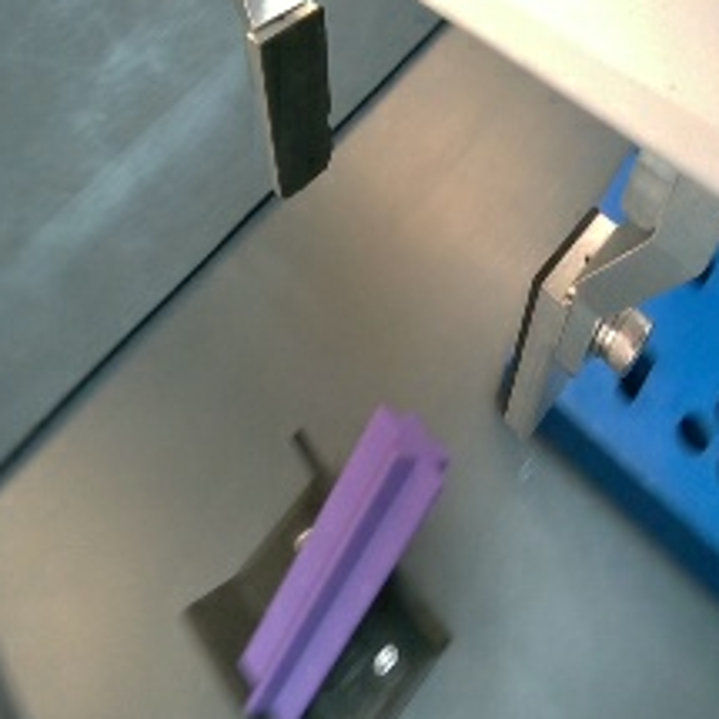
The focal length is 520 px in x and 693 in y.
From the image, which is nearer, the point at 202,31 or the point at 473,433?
the point at 473,433

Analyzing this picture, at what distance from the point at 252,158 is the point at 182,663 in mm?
286

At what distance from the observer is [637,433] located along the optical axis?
0.991 feet

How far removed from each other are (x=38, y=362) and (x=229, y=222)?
16.0cm

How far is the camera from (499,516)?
344 millimetres

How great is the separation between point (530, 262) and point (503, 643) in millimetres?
210

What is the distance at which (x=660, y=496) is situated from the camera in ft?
0.954

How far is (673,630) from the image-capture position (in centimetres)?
31.1

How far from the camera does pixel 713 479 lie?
0.289m

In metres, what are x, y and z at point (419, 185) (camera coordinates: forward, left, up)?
(0.432, -0.050, 0.108)

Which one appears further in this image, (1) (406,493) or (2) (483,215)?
(2) (483,215)

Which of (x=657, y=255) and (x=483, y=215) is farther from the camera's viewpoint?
(x=483, y=215)

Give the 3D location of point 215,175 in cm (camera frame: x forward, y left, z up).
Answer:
(41.8, 11.4, 10.9)

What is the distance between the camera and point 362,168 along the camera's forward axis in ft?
1.454

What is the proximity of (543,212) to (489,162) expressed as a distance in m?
0.056

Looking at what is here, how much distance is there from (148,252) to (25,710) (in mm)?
247

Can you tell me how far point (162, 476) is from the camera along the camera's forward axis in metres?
0.377

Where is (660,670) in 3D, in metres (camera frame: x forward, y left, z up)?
(0.305, -0.183, -0.142)

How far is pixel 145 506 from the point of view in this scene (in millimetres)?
371

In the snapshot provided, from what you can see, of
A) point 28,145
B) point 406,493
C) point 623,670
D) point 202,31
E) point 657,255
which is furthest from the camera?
point 202,31

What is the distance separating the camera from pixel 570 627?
0.318 m

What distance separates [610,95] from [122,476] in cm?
38.0

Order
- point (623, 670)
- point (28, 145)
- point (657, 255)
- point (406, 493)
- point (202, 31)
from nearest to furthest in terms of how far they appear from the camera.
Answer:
point (657, 255) < point (406, 493) < point (623, 670) < point (28, 145) < point (202, 31)
